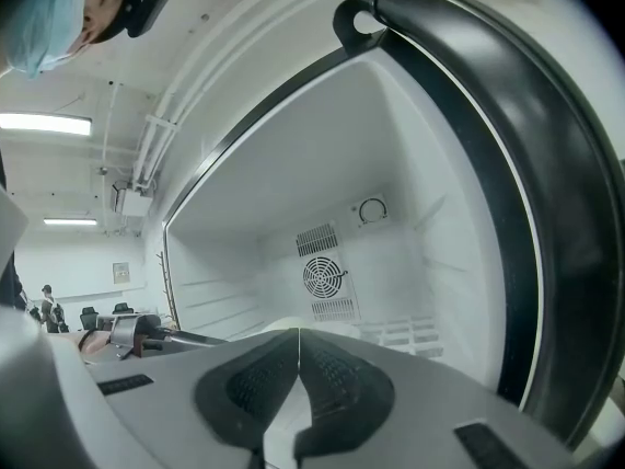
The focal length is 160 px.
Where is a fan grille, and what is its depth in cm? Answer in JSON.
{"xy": [323, 275], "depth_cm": 30.5}
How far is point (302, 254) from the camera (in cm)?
33.9
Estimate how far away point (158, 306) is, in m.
2.817
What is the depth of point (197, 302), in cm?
26.6
